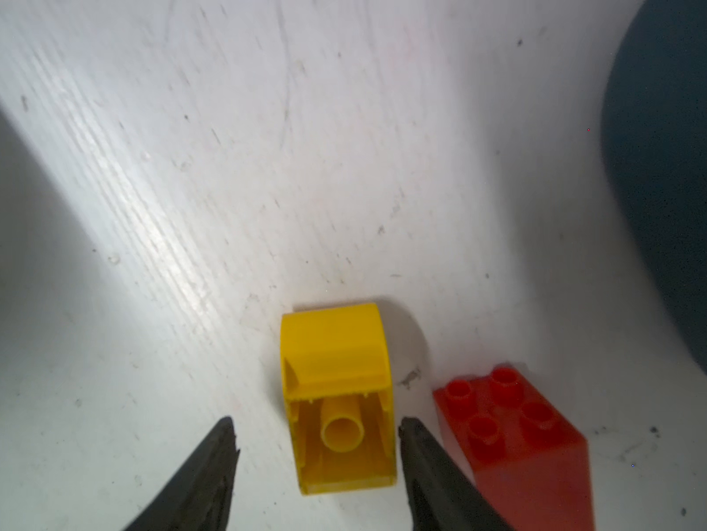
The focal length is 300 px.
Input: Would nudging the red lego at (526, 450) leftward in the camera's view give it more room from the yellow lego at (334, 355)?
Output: No.
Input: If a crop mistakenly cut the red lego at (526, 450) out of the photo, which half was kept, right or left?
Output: Left.
